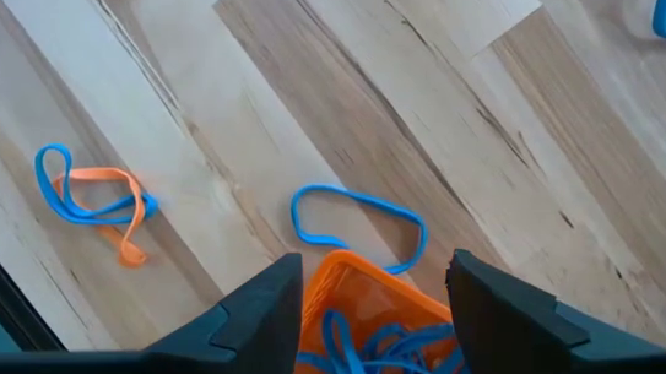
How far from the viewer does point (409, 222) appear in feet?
0.67

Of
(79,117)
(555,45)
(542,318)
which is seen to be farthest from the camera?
(79,117)

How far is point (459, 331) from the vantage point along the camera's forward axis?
0.303ft

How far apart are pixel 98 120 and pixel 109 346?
0.12m

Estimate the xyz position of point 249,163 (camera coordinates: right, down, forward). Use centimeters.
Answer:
(-4.4, -1.2, 21.0)

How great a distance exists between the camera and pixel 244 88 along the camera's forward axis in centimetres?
20.9

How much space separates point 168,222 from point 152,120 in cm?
5.5

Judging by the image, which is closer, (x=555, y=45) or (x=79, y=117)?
(x=555, y=45)

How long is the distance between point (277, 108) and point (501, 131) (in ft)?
0.37

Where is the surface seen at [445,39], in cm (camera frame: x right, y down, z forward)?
(5.6, -7.3, 19.9)

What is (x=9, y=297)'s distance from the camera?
224 mm

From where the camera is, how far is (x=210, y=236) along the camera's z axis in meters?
0.21

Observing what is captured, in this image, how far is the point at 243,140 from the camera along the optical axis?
0.21 m

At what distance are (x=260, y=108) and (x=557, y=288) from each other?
0.18m

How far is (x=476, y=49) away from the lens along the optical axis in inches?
7.79

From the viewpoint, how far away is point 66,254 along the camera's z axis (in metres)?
0.22

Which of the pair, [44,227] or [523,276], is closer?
[523,276]

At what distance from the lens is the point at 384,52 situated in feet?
0.66

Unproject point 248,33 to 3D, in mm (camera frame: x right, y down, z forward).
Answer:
(-43, -78, 207)

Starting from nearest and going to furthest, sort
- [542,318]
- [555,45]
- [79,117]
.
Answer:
[542,318] → [555,45] → [79,117]

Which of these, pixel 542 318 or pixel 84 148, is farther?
pixel 84 148

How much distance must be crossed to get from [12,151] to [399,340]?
0.758 ft

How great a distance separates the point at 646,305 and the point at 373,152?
0.16m
